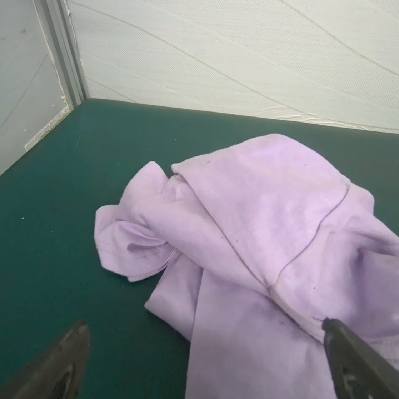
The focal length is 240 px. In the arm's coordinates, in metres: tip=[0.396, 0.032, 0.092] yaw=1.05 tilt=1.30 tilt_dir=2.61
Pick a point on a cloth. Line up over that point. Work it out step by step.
Cloth: pixel (256, 234)
Where the gripper would land: (199, 386)
Offset right in the picture: about 0.036 m
Offset up in the picture: about 0.070 m
Picture right, in the arm's axes = (cos(yaw), sin(yaw)) = (cos(1.05), sin(1.05)) = (0.498, 0.867)
Picture up, in the arm's axes = (-sin(yaw), cos(yaw)) = (-0.867, 0.498)
Move = offset right * picture right + offset up * picture up = 0.036 * (0.498, 0.867) + 0.070 * (-0.867, 0.498) = (-0.043, 0.066) m
Goal = tip + move = (0.396, 0.032) + (-0.043, 0.066) = (0.353, 0.098) m
Distance to move = sqrt((-0.043)^2 + 0.066^2) = 0.079 m
Lined up before moving (within 0.02 m)? 0.079 >= 0.02, so no
